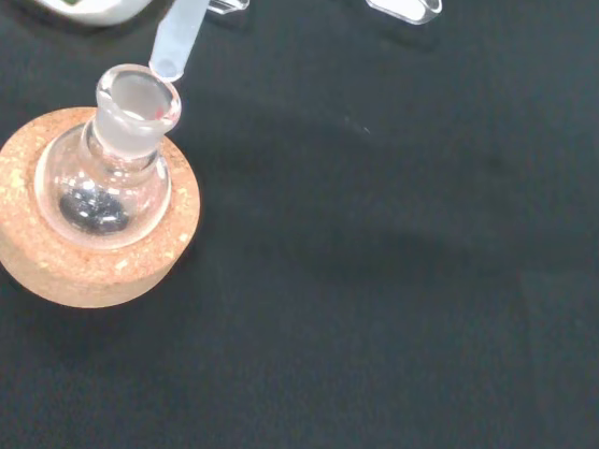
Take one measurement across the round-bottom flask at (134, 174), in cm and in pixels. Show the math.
True span ≈ 4.4 cm
Endpoints: (75, 128), (168, 201)
Apparent span = sqrt((168 - 75)^2 + (201 - 128)^2) = 118 px
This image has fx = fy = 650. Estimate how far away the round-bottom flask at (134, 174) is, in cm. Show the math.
Depth = focal length * true span / apparent span = 650 * 4.4 / 118 = 24.2 cm
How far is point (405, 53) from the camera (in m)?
0.431
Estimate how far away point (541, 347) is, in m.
0.368
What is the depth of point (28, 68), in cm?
30.4
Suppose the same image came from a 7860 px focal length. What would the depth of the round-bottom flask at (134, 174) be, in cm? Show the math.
Depth = focal length * true span / apparent span = 7860 * 4.4 / 118 = 293.1 cm
